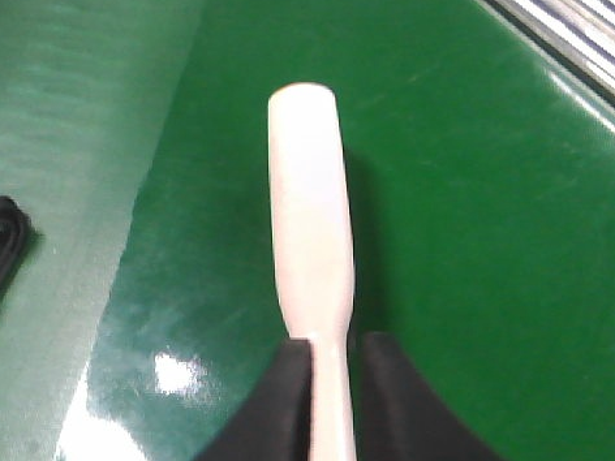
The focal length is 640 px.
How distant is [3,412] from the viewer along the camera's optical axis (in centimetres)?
32.9

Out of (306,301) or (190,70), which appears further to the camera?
(190,70)

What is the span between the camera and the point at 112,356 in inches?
13.41

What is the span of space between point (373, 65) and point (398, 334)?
0.634 feet

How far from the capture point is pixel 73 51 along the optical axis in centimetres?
45.2

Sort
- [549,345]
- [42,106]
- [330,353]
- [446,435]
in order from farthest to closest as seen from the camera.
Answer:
1. [42,106]
2. [549,345]
3. [330,353]
4. [446,435]

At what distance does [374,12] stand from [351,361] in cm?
26.1

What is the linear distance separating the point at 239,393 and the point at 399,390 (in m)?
0.244

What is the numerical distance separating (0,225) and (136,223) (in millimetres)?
70

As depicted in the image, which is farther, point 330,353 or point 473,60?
point 473,60

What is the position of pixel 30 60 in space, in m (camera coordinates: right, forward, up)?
(-0.188, 0.449, 0.116)

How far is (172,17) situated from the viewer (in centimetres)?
46.5

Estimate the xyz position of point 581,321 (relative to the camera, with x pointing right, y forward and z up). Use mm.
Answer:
(144, 337, -48)

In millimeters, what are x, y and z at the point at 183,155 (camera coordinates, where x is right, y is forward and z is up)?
(-77, 403, 46)

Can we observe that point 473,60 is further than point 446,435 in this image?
Yes

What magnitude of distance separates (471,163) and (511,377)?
0.133 meters

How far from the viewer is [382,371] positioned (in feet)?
0.332

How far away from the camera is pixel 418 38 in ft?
1.465

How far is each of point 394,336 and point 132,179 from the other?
0.184 metres

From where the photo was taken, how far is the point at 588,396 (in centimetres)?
31.7

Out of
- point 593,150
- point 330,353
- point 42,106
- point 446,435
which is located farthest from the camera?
point 42,106

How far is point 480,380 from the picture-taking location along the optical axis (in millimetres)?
323

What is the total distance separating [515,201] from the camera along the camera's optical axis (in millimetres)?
376
